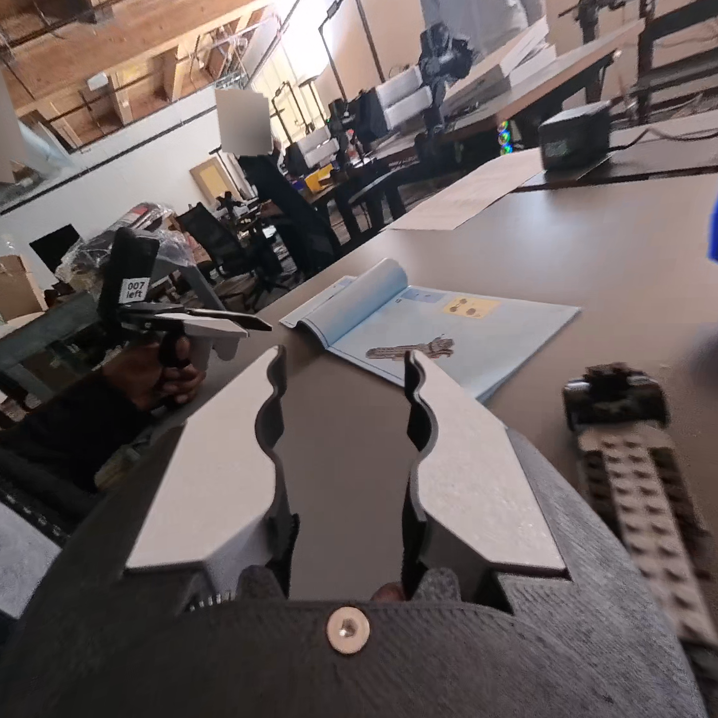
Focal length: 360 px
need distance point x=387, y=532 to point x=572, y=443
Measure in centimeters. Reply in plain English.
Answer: In the real scene, point x=387, y=532 and point x=572, y=443 are separated by 10.8 centimeters, point to point.
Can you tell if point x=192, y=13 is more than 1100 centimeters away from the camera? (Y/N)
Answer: N.
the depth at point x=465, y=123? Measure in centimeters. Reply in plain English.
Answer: Seen from the camera, point x=465, y=123 lies at a depth of 120.1 centimeters.
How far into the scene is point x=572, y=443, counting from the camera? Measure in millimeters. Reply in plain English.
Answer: The camera sees point x=572, y=443 at a depth of 188 millimeters.
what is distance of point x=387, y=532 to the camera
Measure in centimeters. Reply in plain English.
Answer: The camera is separated from point x=387, y=532 by 18.9 centimeters.
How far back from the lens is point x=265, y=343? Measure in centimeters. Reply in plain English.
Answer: In this image, the depth of point x=265, y=343 is roughly 48.5 centimeters.
